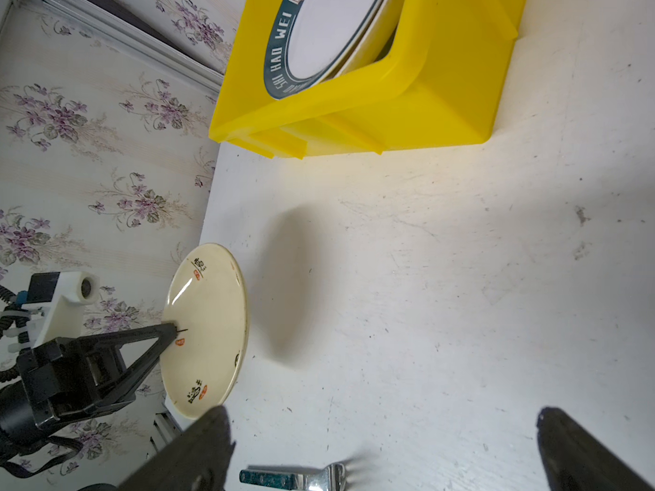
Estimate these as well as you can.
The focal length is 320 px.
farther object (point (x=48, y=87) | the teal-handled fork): Point (x=48, y=87).
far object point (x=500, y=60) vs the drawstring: Drawstring not visible.
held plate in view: Y.
